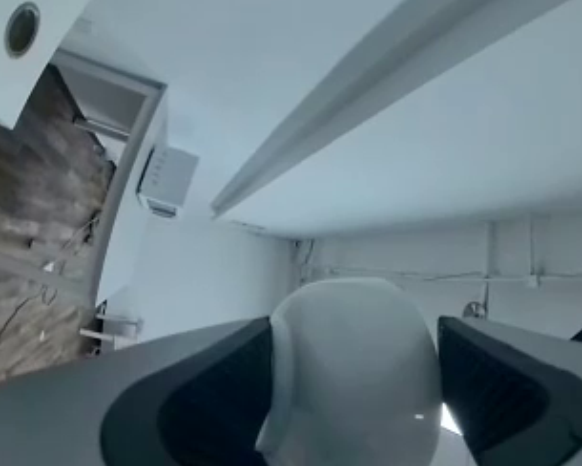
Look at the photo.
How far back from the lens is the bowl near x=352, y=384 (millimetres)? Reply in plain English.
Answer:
Approximately 103 mm.
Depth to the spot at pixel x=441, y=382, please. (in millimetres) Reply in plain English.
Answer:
I'd estimate 101 mm.
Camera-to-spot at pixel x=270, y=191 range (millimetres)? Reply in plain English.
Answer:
Around 2085 mm.
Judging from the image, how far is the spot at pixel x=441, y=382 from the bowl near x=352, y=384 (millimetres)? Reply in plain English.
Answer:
Close to 36 mm.
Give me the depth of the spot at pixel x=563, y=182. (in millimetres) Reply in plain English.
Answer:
The depth is 951 mm.
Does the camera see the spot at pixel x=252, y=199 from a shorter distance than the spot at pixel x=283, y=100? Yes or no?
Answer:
no
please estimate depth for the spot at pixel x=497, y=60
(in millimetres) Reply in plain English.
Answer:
It's roughly 460 mm from the lens.
